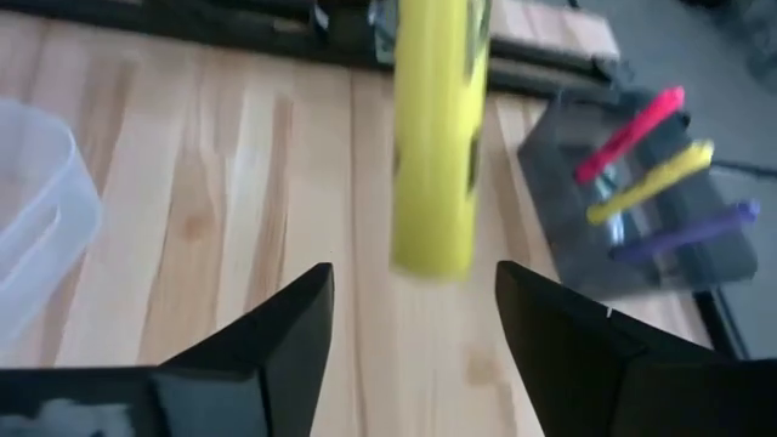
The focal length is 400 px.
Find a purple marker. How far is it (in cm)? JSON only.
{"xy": [741, 214], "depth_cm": 28.9}
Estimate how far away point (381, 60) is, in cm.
39.1
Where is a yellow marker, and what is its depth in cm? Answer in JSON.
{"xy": [441, 54], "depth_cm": 6.7}
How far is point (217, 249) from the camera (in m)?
0.288
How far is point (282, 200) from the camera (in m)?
0.319
